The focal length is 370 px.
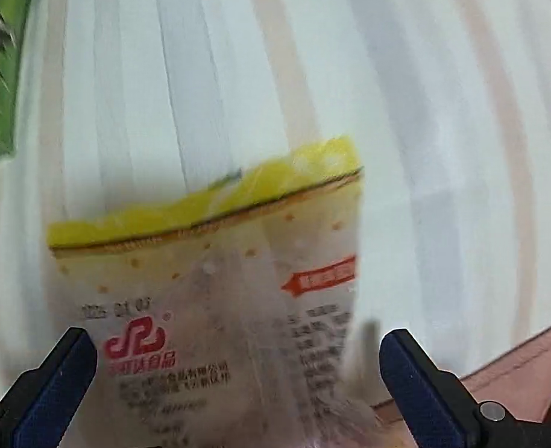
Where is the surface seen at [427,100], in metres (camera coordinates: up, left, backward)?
(0.048, -0.061, -0.132)

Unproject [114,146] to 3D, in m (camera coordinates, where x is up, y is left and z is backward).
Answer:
(0.030, 0.061, -0.129)

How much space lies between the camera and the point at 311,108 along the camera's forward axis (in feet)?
0.43

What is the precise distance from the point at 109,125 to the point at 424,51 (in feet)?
0.43

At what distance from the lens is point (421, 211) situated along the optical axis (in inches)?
5.16

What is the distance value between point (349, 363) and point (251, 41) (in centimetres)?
12.8

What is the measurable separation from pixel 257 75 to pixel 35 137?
0.10m

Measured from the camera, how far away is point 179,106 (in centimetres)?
13.0

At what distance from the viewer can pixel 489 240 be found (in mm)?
132

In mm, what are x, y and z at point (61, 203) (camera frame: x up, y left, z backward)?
(8, 84, -129)

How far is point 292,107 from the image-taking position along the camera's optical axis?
130 mm

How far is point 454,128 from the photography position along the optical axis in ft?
0.43

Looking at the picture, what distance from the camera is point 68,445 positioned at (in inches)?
4.90

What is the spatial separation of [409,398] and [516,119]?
0.412ft

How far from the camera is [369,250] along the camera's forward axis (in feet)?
0.43

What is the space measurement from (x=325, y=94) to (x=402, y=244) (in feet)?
0.20

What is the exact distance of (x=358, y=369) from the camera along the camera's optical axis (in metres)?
0.13

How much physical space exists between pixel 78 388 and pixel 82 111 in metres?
0.10
